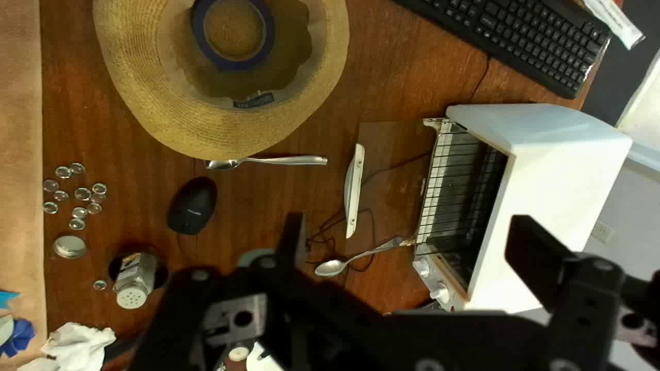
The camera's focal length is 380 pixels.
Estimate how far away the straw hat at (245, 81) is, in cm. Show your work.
True size: about 27.0 cm
Opposite edges: (112, 81), (338, 81)
Size in pixels = 338 - 112 = 226 px
Depth = focal length * true size / size in pixels = 380 * 27.0 / 226 = 45.4 cm
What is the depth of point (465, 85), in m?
0.69
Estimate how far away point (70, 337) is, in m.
0.69
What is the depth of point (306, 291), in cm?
9.4
